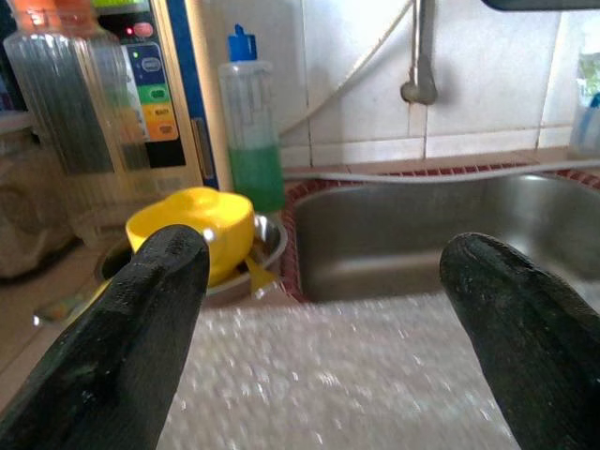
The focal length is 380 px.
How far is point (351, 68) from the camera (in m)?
0.585
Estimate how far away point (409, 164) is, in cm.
62.0
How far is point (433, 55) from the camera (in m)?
0.582
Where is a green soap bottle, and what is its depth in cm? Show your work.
Pixel: (245, 79)
Endpoints: (226, 121), (271, 116)
Size in pixels = √((271 - 226)² + (121 - 116)²) = 45 px
True size ≈ 5.1 cm
Depth = focal length × true size / size in pixels = 380 × 5.1 / 45 = 43.1 cm
